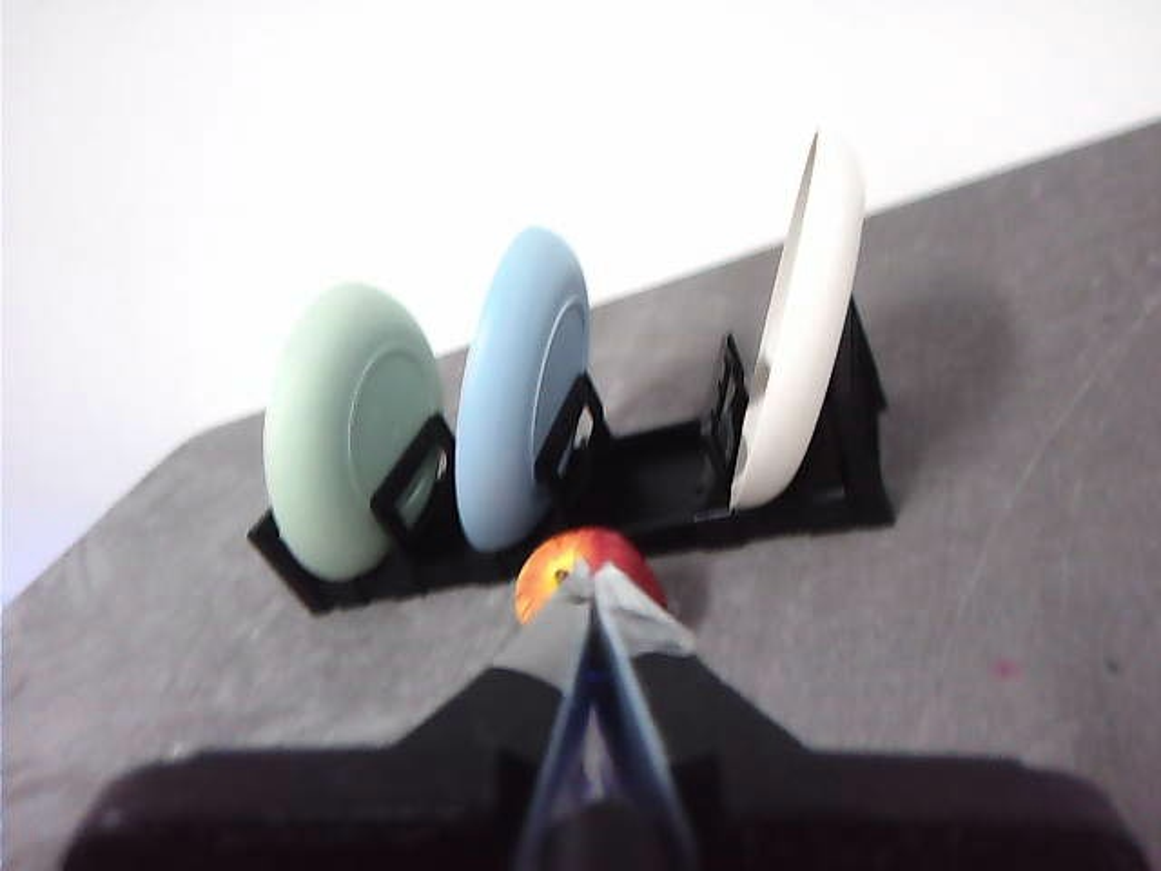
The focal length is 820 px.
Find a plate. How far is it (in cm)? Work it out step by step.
Location: (356, 380)
Edge pixels: (296, 557), (392, 298)
Span in pixels = √((392 − 296)² + (557 − 298)²) = 276 px
Real span ≈ 17.4 cm
Depth = focal length × real span ÷ span in pixels = 820 × 17.4 ÷ 276 = 51.7 cm
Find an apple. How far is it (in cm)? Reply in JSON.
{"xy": [599, 545], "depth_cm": 39.1}
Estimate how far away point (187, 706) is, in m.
0.562
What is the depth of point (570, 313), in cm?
47.7
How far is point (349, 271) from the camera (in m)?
0.901
